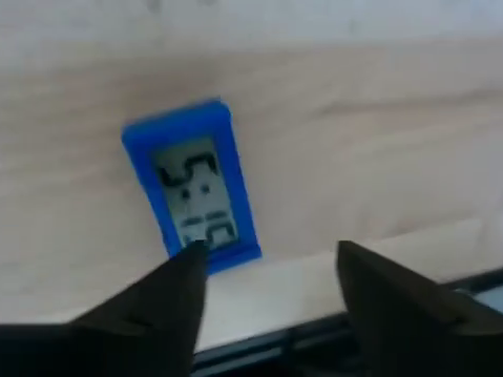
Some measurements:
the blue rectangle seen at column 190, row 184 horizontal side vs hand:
left
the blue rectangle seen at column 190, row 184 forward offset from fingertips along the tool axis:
0.3 in
